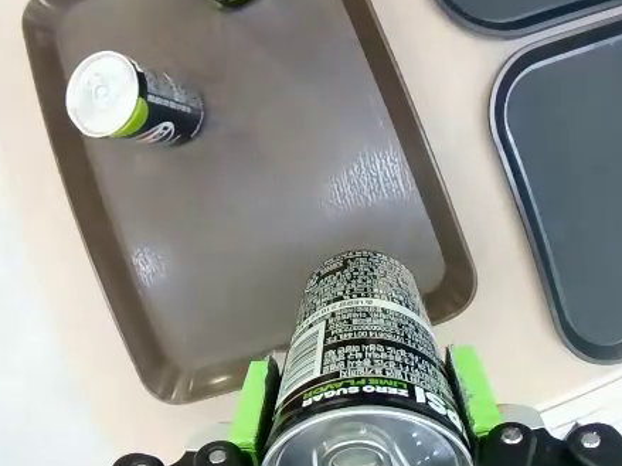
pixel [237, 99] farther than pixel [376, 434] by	282 mm
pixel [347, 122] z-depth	384 mm
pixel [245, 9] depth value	383 mm
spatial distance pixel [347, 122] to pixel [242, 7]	128 mm
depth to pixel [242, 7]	384 mm
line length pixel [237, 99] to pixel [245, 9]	75 mm
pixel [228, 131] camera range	399 mm
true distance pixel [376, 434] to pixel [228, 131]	324 mm
